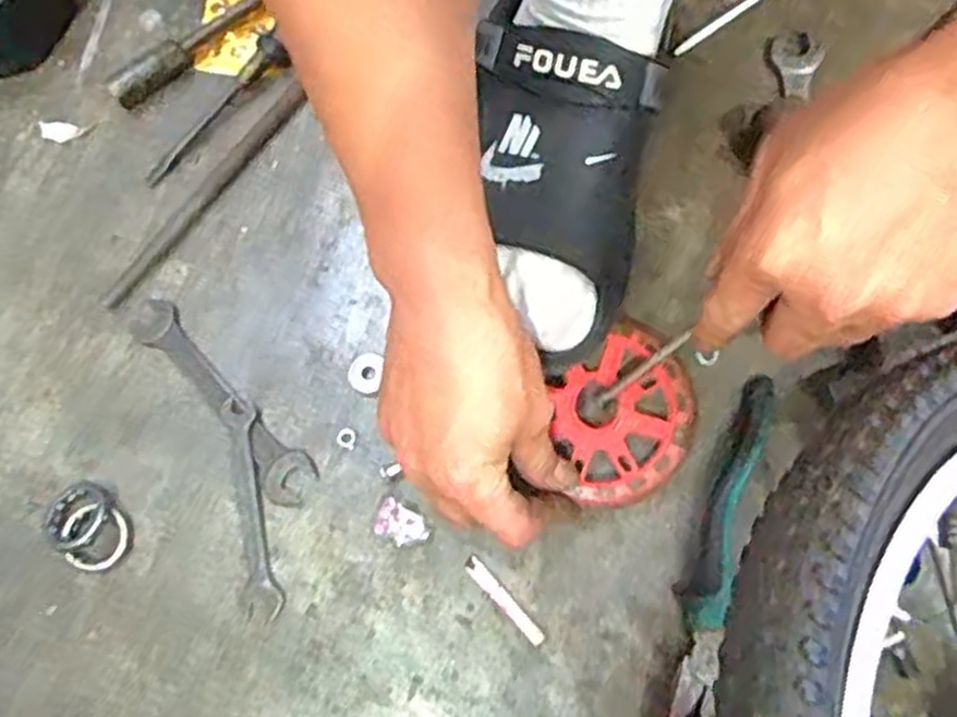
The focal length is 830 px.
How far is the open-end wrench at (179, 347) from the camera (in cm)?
46.6
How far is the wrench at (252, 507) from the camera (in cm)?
45.3
